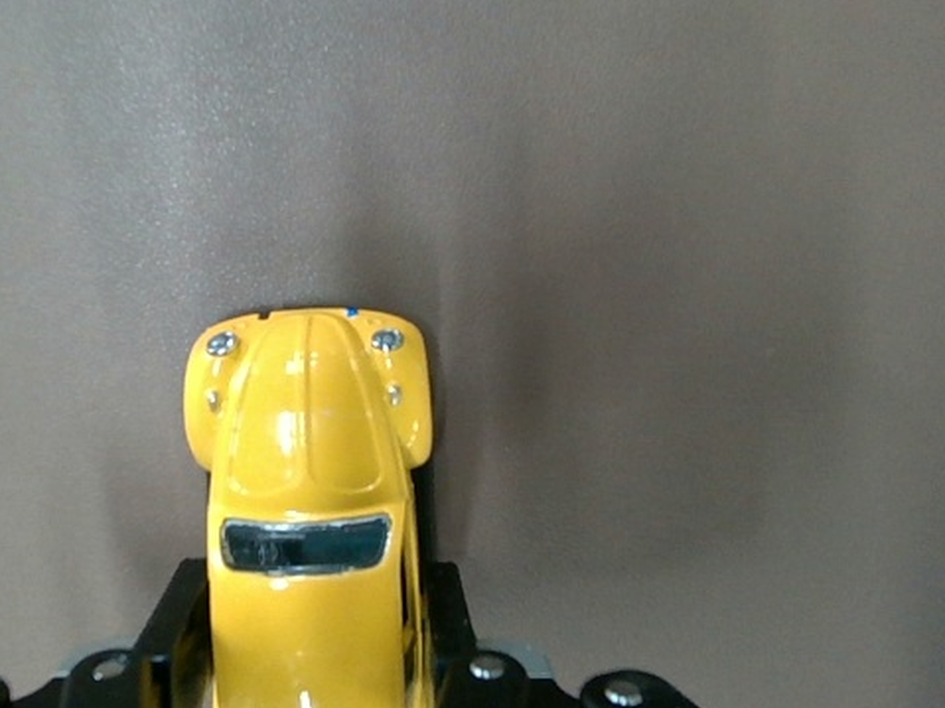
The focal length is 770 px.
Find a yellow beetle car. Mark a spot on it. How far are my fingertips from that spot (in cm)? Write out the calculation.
Where the fingertips would meet: pixel (317, 601), depth ≈ 16.4 cm
Yellow beetle car: pixel (308, 421), depth ≈ 13.5 cm
Ahead = object depth - fingertip depth = 13.5 - 16.4 = -2.9 cm
Right of the fingertips ≈ 0.0 cm
Down from the fingertips ≈ -4.3 cm
Total distance = sqrt(ahead^2 + right^2 + down^2) = sqrt((-2.9)^2 + 0.0^2 + (-4.3)^2) = 5.2 cm
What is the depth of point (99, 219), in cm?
15.2
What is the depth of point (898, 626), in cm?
16.0
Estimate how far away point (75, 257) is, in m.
0.153
